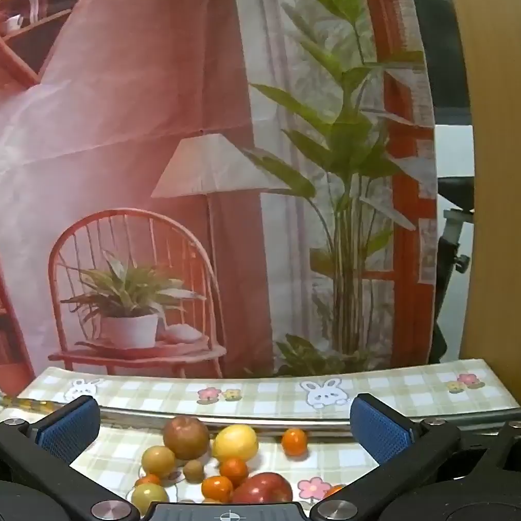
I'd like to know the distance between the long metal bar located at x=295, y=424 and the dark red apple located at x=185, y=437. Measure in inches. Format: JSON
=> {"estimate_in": 6.2}
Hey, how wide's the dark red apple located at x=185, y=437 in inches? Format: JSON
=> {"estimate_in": 2.4}
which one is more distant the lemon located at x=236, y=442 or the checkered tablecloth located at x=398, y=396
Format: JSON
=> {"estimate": "checkered tablecloth"}
